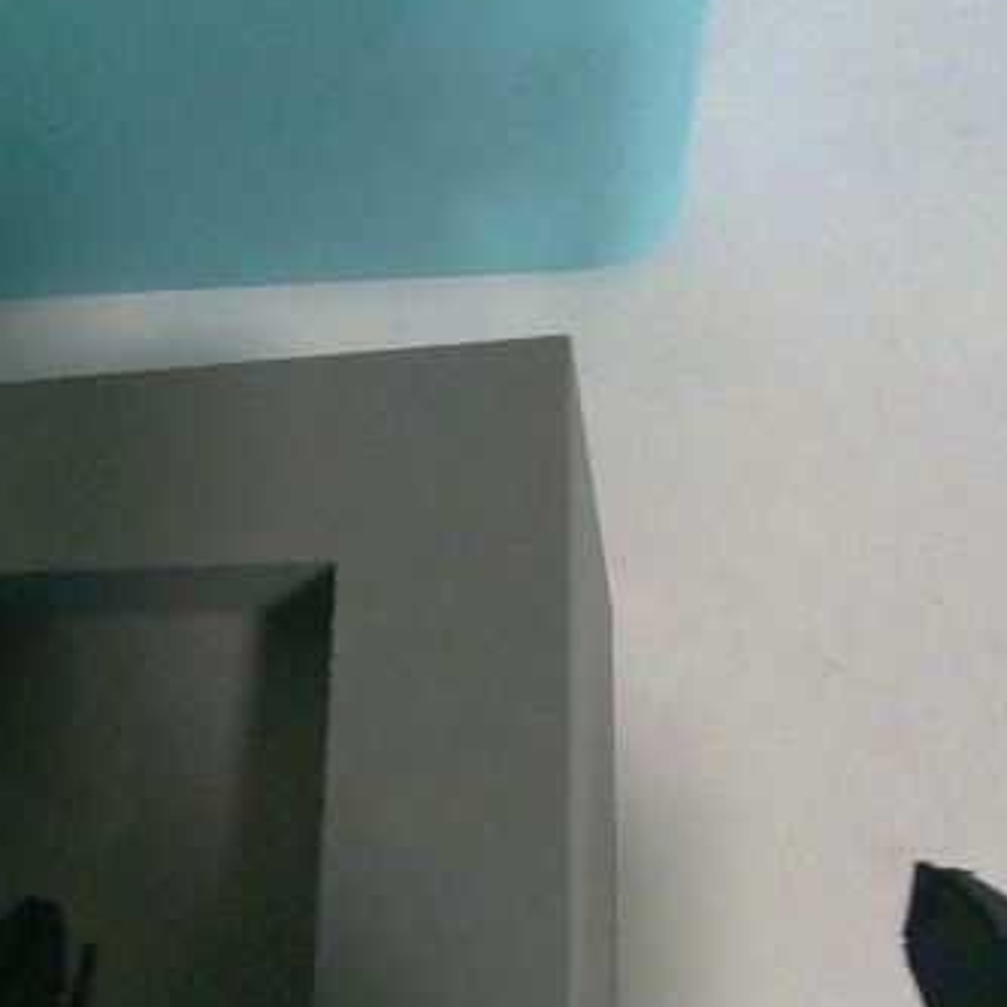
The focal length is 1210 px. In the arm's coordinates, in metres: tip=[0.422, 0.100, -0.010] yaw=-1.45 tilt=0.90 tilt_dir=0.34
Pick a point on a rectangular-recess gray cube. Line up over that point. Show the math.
Rectangular-recess gray cube: pixel (461, 600)
Going straight down, the gripper lands at: (434, 913)
Gap right in the image ≈ 0.004 m
Gap up in the image ≈ 0.024 m
Image right, in the arm's axes = (cos(yaw), sin(yaw)) = (cos(-1.45), sin(-1.45)) = (0.121, -0.993)
Image up, in the arm's axes = (-sin(yaw), cos(yaw)) = (0.993, 0.121)
Move = gap right × image right + gap up × image up = 0.004 × (0.121, -0.993) + 0.024 × (0.993, 0.121) = (0.024, -0.001) m
Target = tip + move = (0.422, 0.100) + (0.024, -0.001) = (0.446, 0.099) m
Length of the move = √(0.024² + (-0.001)²) = 0.024 m
Lined up to begin with (within 0.02 m)? 0.024 ≥ 0.02, so no
